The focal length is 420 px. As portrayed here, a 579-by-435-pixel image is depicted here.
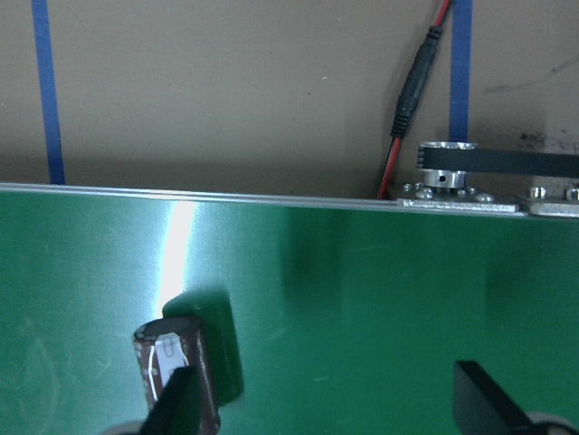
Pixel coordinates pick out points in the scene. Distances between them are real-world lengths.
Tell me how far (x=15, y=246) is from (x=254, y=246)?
11.8 cm

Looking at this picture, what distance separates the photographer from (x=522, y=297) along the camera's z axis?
0.573ft

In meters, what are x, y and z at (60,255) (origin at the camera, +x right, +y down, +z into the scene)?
(-0.112, 0.019, 0.200)

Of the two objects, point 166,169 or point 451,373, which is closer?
point 451,373

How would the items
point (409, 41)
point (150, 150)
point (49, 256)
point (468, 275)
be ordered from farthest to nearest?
point (150, 150) → point (409, 41) → point (49, 256) → point (468, 275)

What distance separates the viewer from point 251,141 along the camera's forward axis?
24.5 centimetres

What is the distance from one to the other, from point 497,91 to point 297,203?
0.432 ft

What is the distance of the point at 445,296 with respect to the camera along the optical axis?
0.587ft

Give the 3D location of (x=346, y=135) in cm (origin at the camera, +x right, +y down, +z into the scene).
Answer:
(2.9, -4.5, 23.7)

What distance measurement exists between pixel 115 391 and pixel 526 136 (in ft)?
0.829

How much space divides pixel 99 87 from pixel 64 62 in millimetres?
26

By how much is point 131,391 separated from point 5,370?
2.73 inches

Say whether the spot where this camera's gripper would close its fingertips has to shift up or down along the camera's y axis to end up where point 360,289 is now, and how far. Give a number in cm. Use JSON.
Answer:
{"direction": "up", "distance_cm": 2.7}

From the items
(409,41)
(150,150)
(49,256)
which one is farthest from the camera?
(150,150)

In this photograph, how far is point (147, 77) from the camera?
0.807ft

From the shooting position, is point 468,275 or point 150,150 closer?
point 468,275

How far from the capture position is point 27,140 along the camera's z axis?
0.856 ft

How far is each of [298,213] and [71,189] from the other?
0.352ft

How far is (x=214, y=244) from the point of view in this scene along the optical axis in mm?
188

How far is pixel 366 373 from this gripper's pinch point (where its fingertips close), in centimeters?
3.9

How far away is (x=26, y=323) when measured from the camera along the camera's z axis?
20.8cm

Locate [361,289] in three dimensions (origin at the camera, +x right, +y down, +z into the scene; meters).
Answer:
(0.029, 0.033, 0.183)

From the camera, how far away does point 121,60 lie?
246 millimetres

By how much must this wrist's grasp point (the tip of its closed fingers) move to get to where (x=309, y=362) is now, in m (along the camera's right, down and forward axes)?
(-0.004, 0.008, 0.033)

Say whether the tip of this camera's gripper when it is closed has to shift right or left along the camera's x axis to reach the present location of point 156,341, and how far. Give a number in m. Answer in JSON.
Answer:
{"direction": "left", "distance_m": 0.070}

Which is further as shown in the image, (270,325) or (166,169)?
(166,169)

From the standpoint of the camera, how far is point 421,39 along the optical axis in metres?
0.224
